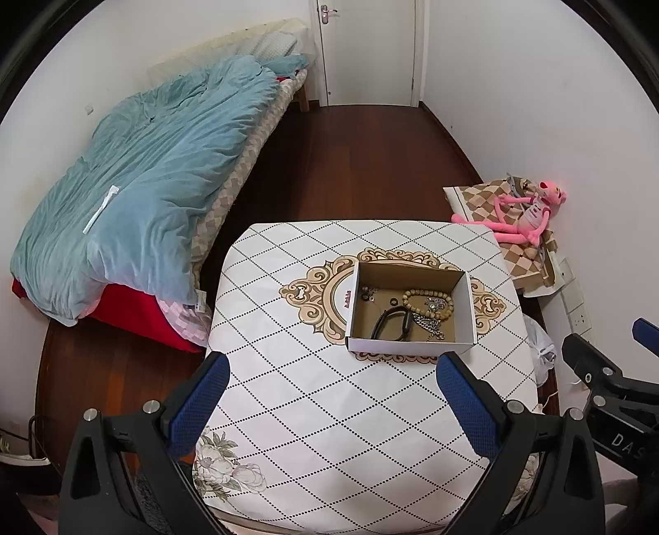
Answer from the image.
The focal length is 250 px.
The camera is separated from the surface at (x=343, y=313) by 405 mm.
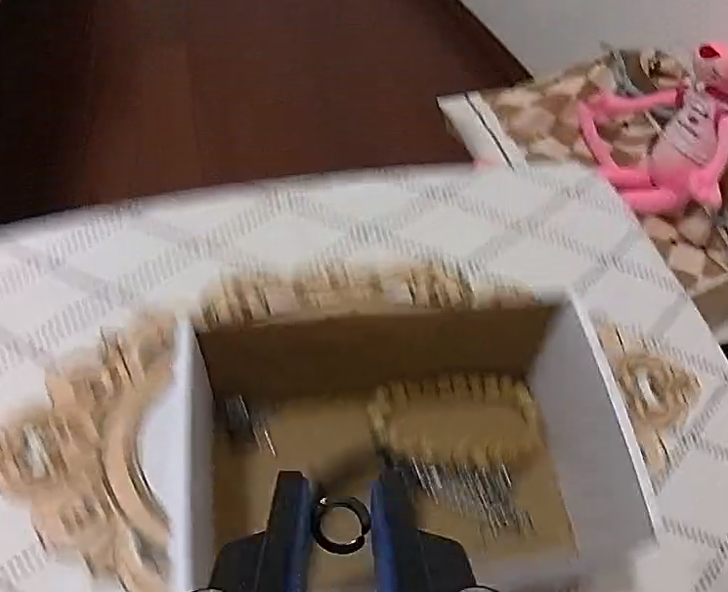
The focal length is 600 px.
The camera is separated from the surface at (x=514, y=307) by 266 mm.
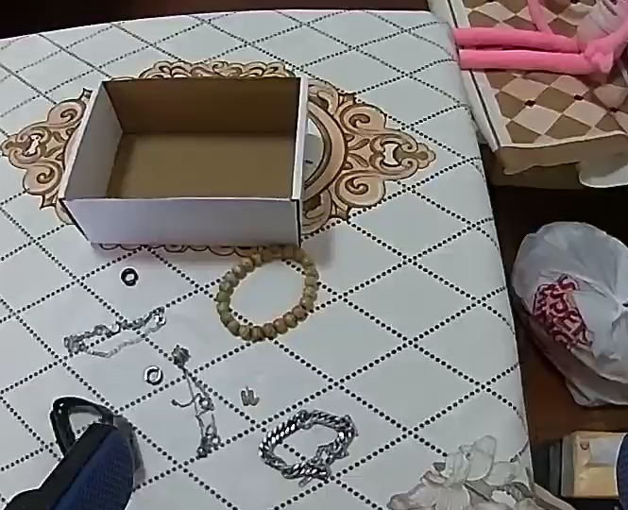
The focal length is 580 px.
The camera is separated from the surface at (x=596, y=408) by 792 mm.
